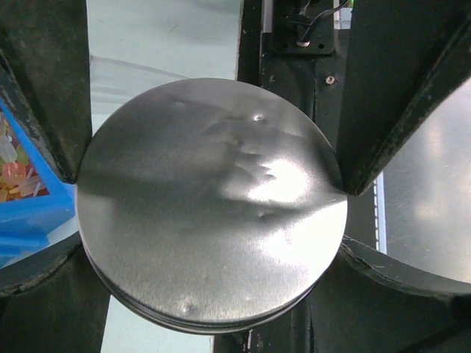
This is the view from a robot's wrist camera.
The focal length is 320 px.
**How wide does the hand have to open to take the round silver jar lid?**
approximately 7.7 cm

